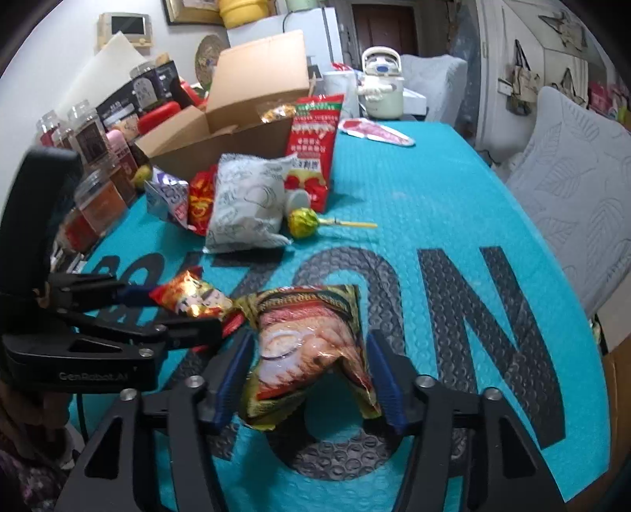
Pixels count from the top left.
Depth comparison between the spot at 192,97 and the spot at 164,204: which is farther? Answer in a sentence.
Depth comparison of the spot at 192,97 and the spot at 164,204: the farther is the spot at 192,97.
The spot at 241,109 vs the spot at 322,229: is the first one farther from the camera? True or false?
true
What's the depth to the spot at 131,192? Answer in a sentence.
The z-distance from the camera to the spot at 131,192 is 37.4 centimetres.
